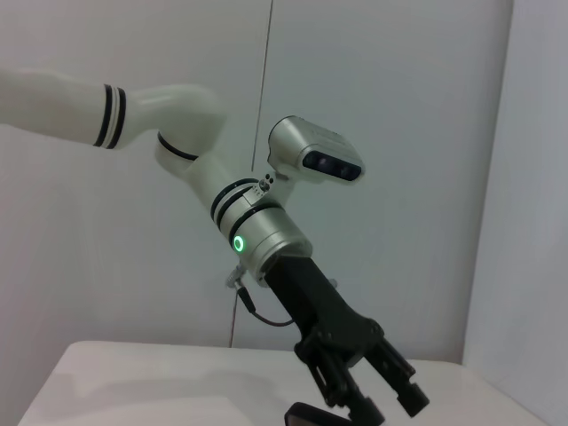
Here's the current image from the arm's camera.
Of the two, pixel (70,16) and pixel (345,256), which one is farther back?

pixel (345,256)

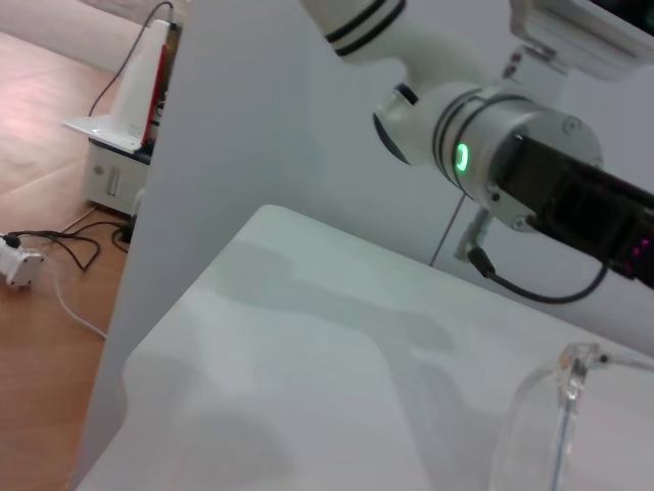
Of the two, pixel (301,257) and pixel (115,320), which one is farther back?

pixel (115,320)

